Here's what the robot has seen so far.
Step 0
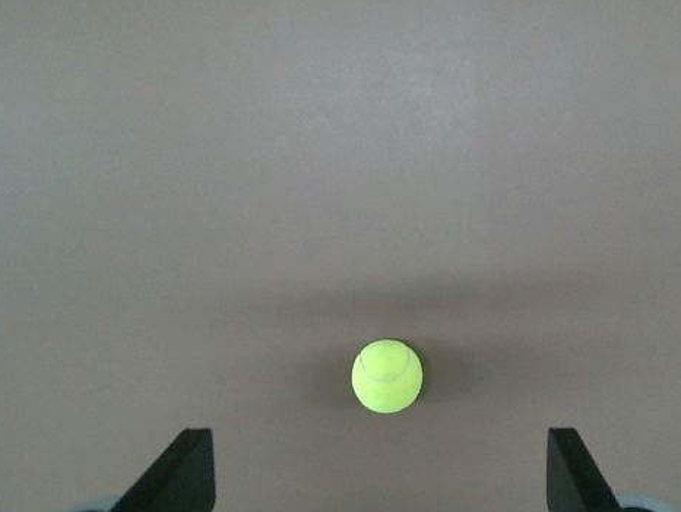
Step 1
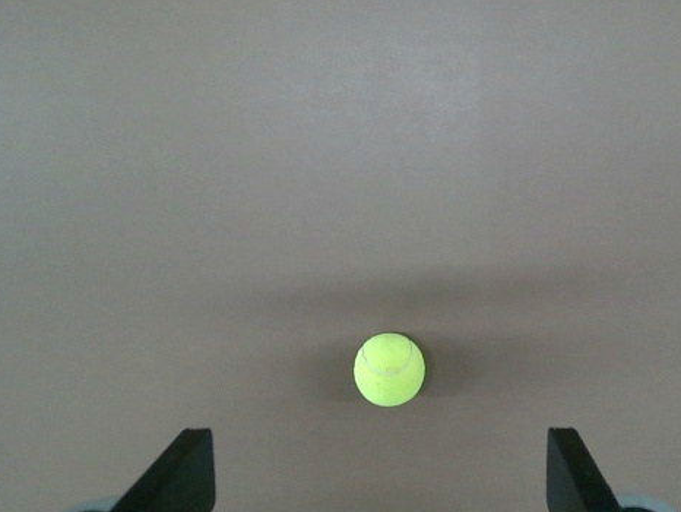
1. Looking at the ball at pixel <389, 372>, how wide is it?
2.6 inches.
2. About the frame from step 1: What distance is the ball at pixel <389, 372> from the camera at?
19.5 inches.
